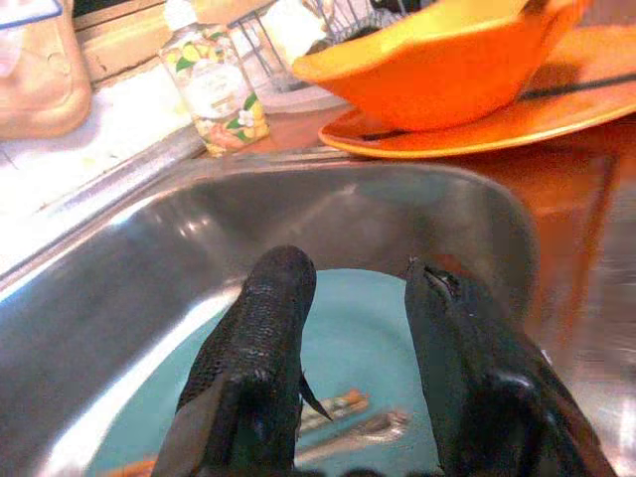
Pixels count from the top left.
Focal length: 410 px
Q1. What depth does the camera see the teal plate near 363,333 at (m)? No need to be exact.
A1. Roughly 0.25 meters.

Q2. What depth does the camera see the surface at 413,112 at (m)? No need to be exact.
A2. Roughly 0.24 meters.

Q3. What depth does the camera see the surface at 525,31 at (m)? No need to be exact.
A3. Roughly 0.18 meters.

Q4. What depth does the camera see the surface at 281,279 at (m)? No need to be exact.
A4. Roughly 0.08 meters.

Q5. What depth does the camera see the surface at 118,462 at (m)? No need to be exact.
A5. Roughly 0.24 meters.

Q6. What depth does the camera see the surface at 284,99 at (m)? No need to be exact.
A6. Roughly 0.49 meters.

